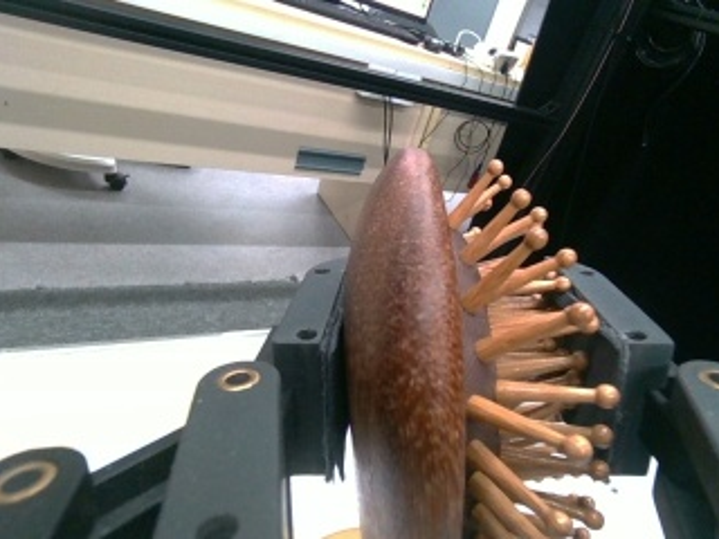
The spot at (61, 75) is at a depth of 108.5 cm.
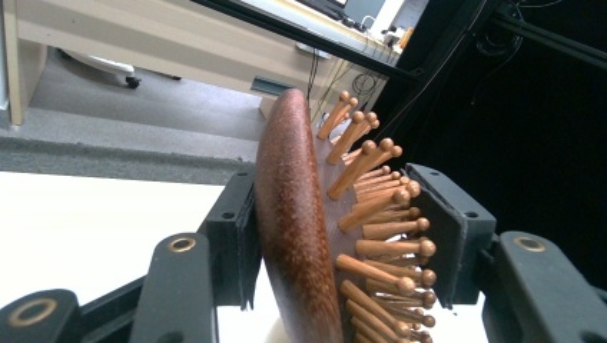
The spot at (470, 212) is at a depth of 8.4 cm.
